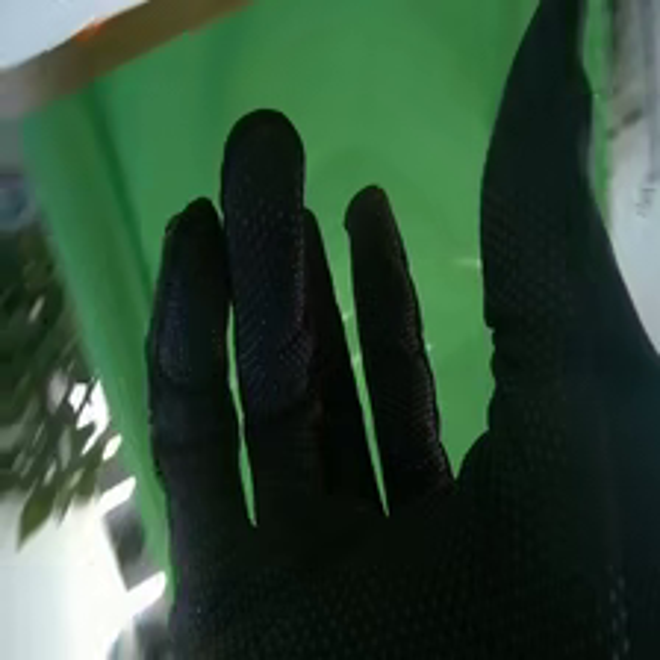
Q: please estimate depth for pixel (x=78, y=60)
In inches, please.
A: 13.3 in
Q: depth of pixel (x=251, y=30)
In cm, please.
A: 40.7 cm
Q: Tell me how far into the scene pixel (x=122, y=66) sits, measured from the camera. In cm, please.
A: 38.6 cm
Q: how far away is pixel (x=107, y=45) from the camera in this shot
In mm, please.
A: 341 mm
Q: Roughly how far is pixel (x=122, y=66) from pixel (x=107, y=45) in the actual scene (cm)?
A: 4.7 cm
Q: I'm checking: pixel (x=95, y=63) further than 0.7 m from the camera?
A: No
